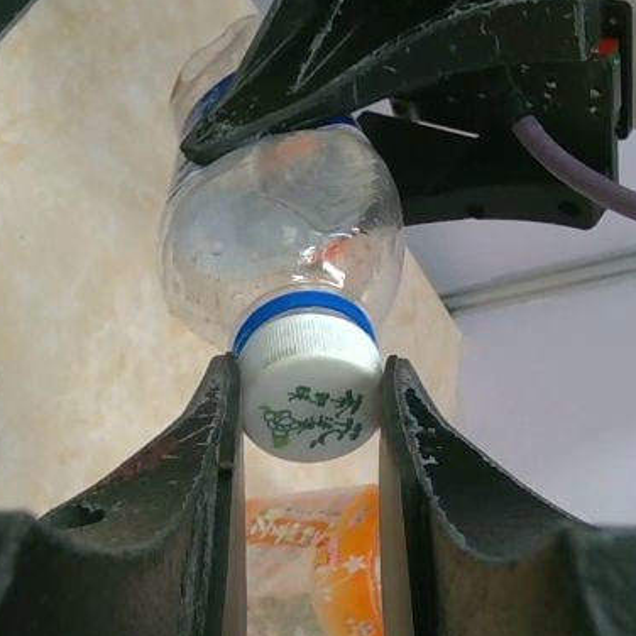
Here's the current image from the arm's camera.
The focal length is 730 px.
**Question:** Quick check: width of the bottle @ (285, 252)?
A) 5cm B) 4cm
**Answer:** A) 5cm

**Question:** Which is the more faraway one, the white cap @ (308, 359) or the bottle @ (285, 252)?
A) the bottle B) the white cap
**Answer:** A) the bottle

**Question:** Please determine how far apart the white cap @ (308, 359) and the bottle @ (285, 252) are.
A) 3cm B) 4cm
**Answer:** B) 4cm

